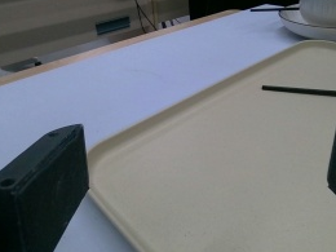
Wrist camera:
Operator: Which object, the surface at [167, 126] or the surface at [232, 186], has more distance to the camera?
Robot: surface at [167, 126]
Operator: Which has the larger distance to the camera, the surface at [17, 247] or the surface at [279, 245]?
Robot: surface at [279, 245]
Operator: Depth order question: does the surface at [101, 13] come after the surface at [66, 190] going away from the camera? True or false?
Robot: True
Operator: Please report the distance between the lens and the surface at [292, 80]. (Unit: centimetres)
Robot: 31.6
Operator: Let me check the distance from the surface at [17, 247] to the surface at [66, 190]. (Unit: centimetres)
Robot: 2.1
